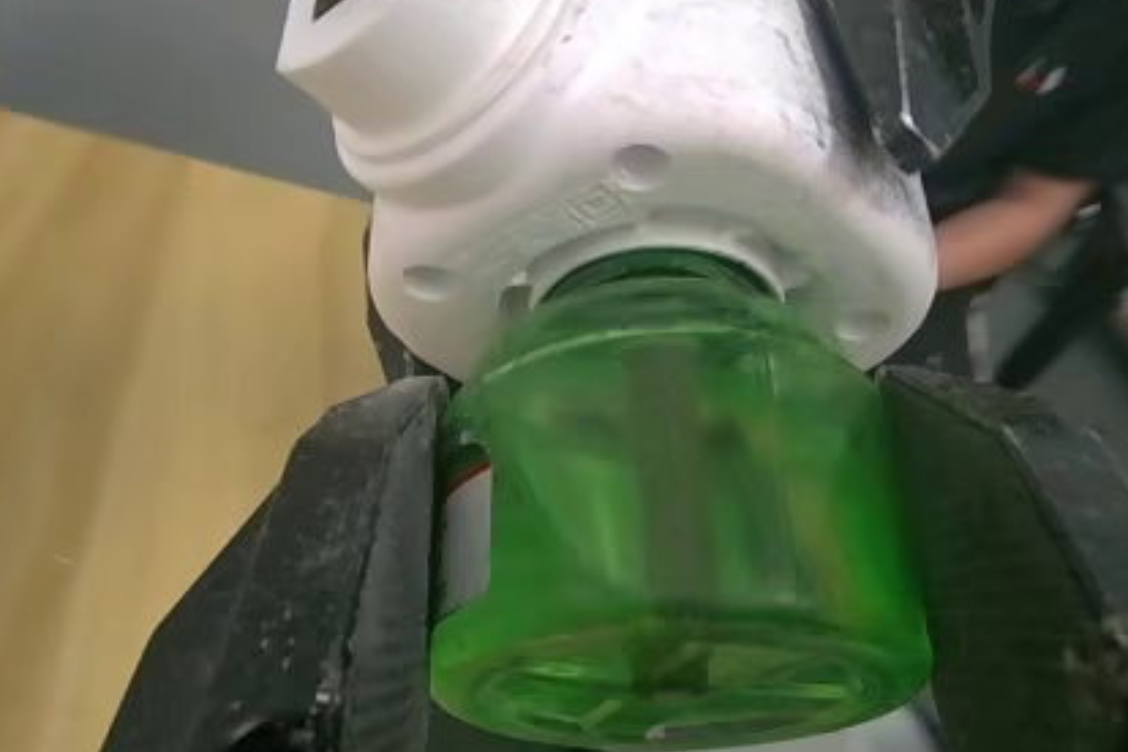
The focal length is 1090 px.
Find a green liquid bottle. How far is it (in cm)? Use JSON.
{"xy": [671, 546], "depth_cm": 7.5}
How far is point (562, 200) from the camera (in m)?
0.096
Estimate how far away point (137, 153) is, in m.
0.518
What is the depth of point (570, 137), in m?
0.092
